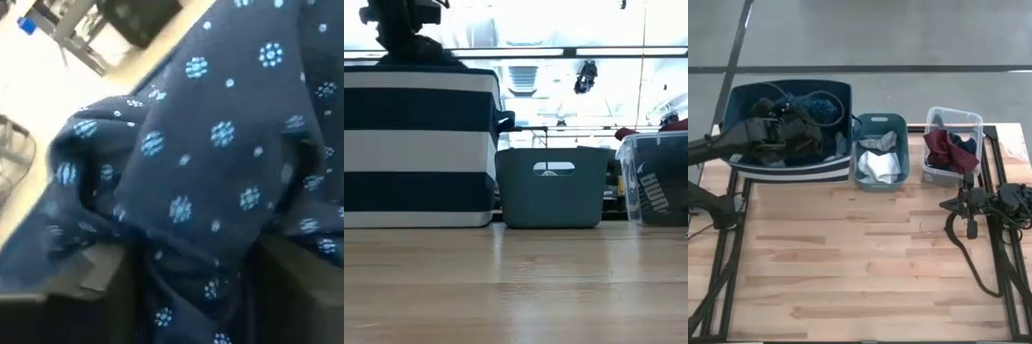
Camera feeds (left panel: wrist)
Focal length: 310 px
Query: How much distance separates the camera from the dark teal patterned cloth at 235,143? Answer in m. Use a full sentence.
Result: The dark teal patterned cloth at 235,143 has a depth from the camera of 0.082 meters.
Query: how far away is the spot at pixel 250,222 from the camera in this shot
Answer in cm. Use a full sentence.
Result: The spot at pixel 250,222 has a depth from the camera of 8.4 centimeters.
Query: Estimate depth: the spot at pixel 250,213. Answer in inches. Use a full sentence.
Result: The spot at pixel 250,213 has a depth from the camera of 3.3 inches.
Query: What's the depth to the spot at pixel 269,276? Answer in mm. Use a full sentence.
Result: Relative to the camera, the spot at pixel 269,276 sits at a depth of 76 millimeters.
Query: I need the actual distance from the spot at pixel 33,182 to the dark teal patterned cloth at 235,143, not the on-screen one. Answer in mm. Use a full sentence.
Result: The segment joining the spot at pixel 33,182 and the dark teal patterned cloth at 235,143 has a length of 2992 millimeters.
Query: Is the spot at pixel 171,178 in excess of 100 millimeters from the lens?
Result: nope
